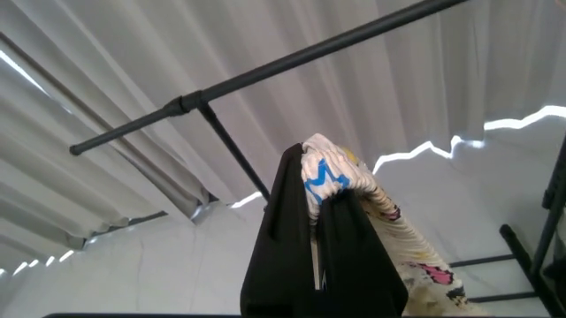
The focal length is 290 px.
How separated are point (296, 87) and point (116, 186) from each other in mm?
1347

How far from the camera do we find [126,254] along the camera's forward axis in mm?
1982

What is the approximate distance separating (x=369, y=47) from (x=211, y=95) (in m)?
0.919

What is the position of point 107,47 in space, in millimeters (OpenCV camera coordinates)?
(-707, -465, 1145)

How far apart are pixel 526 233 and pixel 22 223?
2.879 meters

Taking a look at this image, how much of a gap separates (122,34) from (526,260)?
1753 millimetres

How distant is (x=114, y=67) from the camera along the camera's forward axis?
1188mm

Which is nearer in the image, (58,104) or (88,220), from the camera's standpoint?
(58,104)

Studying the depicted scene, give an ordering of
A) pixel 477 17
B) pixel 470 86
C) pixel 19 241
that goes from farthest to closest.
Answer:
pixel 19 241 → pixel 470 86 → pixel 477 17

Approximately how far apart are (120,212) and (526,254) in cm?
223.0

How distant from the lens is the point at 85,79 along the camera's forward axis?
4.222 ft

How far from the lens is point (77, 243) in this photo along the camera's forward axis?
219.9 cm

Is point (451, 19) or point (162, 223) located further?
point (162, 223)

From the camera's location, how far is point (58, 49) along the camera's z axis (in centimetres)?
118.7

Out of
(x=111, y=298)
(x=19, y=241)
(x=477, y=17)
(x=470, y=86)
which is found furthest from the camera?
(x=19, y=241)

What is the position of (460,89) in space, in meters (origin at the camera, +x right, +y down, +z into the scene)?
(0.805, -0.327, 1.289)

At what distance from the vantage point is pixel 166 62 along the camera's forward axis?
3.936 ft

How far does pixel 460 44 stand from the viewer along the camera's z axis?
1.148 metres

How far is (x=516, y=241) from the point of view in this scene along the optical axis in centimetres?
110.1

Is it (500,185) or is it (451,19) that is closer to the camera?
(451,19)

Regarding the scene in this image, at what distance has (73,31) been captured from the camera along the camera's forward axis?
111.6 cm

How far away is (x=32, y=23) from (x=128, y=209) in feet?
4.059

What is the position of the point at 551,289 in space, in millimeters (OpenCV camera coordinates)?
(912, 432, 973)
